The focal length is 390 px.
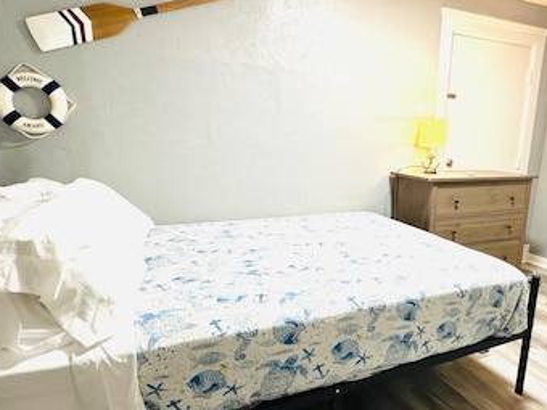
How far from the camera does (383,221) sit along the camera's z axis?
2.54 metres

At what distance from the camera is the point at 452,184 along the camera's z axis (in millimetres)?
2528

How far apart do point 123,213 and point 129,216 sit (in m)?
0.06

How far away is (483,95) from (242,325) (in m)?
3.02

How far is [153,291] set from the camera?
153 cm

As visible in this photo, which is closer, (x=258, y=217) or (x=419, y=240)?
(x=419, y=240)

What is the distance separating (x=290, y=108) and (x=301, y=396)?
75.5 inches

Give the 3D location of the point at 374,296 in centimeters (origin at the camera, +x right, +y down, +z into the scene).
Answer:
(39, 35, 143)

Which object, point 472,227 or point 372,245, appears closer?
point 372,245

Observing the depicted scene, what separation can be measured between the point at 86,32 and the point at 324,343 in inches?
80.7

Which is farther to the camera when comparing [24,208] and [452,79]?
[452,79]

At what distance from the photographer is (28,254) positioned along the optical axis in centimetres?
124

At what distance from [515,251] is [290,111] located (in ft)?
6.59

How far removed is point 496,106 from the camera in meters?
3.24

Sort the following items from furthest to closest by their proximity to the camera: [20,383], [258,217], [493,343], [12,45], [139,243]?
1. [258,217]
2. [12,45]
3. [139,243]
4. [493,343]
5. [20,383]

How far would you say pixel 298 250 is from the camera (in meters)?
2.00

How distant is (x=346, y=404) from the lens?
1787 millimetres

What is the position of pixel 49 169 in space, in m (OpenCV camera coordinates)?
(-1.16, -0.17, 2.44)

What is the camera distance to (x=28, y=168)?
242 cm

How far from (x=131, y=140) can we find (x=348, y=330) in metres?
1.76

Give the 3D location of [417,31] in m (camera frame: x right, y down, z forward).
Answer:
(1.11, -1.30, 2.90)

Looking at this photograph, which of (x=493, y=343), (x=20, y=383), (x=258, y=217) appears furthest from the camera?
(x=258, y=217)

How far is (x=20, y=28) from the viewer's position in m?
2.33
